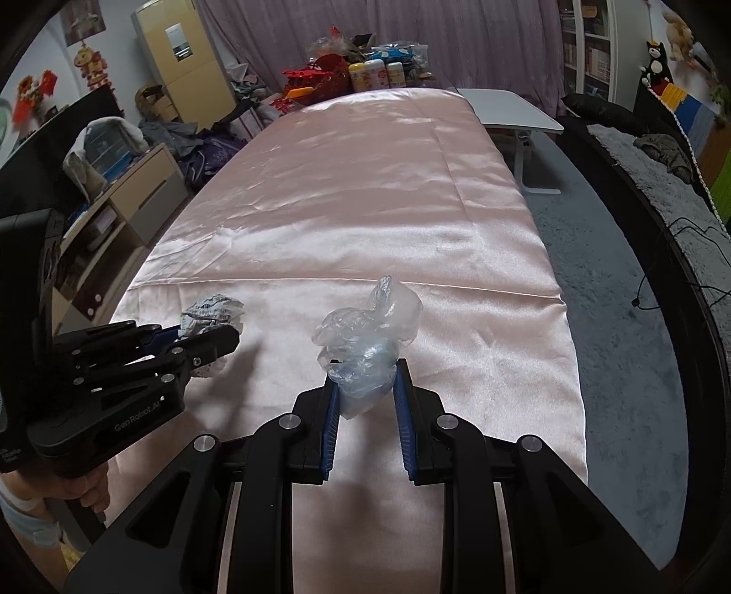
pixel (187, 160) depth from viewpoint (cm) ... 134.1
more distant of pixel (368, 92) / pixel (366, 125) ... pixel (368, 92)
range to pixel (203, 281) (cm) ... 27.0
depth reading for pixel (134, 257) (cm) ... 112.8
shallower of pixel (356, 475) and pixel (344, 111) ... pixel (356, 475)
pixel (356, 475) to pixel (366, 125) straight line (cm) ... 52.8
line length pixel (368, 92) to pixel (344, 111) (cm) ... 10.5
